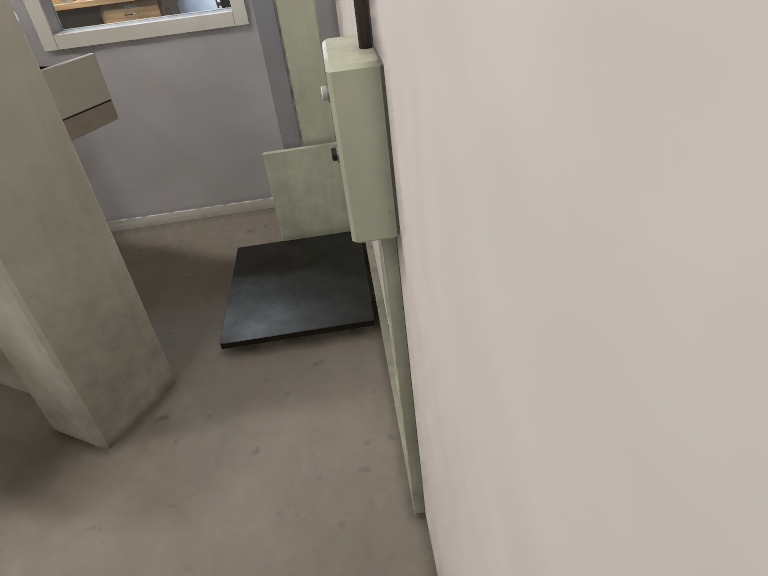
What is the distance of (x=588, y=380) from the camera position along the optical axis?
202 mm

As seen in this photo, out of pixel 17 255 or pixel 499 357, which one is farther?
pixel 17 255

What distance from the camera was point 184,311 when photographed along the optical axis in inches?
96.11

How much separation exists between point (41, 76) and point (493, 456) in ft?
5.116

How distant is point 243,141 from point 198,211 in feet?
1.581

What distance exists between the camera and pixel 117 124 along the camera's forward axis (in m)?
2.836

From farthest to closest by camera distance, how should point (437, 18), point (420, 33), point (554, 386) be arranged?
point (420, 33) → point (437, 18) → point (554, 386)

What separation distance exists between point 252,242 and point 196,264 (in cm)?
29.6

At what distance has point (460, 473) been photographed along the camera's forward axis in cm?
62.0

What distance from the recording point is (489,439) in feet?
1.359

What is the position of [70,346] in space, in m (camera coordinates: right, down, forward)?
(-0.912, 0.170, 1.653)

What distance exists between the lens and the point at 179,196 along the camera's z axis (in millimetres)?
3085

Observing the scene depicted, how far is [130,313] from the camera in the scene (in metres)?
1.835

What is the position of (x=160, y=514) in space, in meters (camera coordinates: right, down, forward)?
(-0.639, 0.647, 1.625)

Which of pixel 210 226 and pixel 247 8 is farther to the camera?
pixel 210 226

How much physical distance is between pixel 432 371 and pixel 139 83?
8.483 ft

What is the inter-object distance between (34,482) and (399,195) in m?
1.622

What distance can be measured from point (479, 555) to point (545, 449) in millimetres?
353

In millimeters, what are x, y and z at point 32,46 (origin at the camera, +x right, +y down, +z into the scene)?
(-1606, -1104, 2599)

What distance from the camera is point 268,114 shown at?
2.894 meters

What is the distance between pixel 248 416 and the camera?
190.1 cm

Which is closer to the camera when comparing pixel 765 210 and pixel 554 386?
pixel 765 210

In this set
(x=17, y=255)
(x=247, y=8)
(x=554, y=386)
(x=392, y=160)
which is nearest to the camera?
(x=554, y=386)
